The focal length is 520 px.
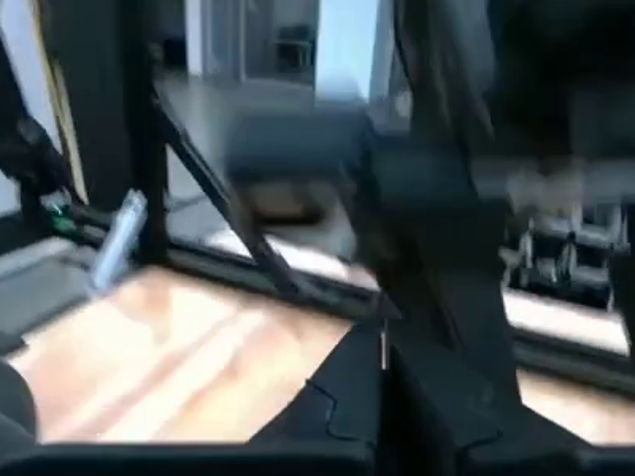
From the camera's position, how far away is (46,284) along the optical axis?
2.494 metres

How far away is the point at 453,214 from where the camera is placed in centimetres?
11.9

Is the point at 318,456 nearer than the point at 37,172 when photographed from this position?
Yes

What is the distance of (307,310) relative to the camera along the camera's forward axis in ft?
2.174

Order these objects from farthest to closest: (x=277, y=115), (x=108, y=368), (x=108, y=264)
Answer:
(x=108, y=264) → (x=108, y=368) → (x=277, y=115)

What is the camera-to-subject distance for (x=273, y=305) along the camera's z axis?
2.216 feet

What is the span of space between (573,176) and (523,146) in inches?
0.66

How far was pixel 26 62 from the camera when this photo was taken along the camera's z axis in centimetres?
238.2

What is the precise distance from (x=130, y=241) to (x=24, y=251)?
7.447ft

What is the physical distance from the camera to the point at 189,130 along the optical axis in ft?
2.173

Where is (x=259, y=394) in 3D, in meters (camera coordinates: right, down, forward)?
(-0.058, 0.157, 0.511)

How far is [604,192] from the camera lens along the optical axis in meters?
0.136

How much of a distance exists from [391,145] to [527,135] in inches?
1.45

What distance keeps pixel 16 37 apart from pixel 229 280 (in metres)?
2.256

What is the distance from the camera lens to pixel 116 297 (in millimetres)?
669

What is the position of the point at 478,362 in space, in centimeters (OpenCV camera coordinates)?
(3.8, 2.9, 11.8)

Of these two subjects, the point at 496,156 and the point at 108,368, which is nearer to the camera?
the point at 496,156

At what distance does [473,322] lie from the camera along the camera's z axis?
0.119 meters

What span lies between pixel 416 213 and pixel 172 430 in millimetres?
414

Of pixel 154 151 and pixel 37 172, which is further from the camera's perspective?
pixel 37 172

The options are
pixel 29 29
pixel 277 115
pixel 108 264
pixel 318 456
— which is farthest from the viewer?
pixel 29 29

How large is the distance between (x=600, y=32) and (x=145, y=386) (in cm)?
50.0

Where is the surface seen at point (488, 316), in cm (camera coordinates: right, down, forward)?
(4.0, 1.8, 11.9)
